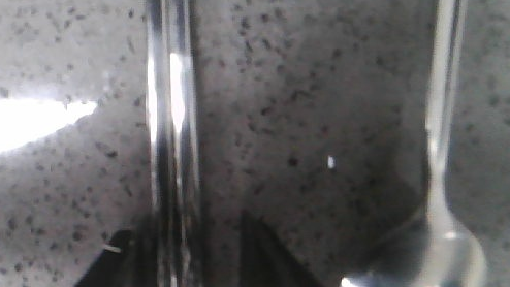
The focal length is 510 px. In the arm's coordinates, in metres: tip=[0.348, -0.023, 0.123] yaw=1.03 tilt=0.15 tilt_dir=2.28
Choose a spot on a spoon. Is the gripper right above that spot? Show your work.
Spoon: at (418, 283)
Going straight down, the gripper lands at: (195, 246)
Error right in the image ≈ 0.057 m
Error up in the image ≈ -0.013 m
Image right, in the arm's axes = (cos(yaw), sin(yaw)) = (cos(1.03), sin(1.03)) = (0.515, 0.857)
Image up, in the arm's axes = (-sin(yaw), cos(yaw)) = (-0.857, 0.515)
Move = error right × image right + error up × image up = 0.057 × (0.515, 0.857) + (-0.013) × (-0.857, 0.515) = (0.040, 0.042) m
New position = tip + move = (0.348, -0.023) + (0.040, 0.042) = (0.388, 0.019) m
Length of the move = √(0.040² + 0.042²) = 0.058 m
Lined up (within 0.02 m)? 0.058 ≥ 0.02, so no
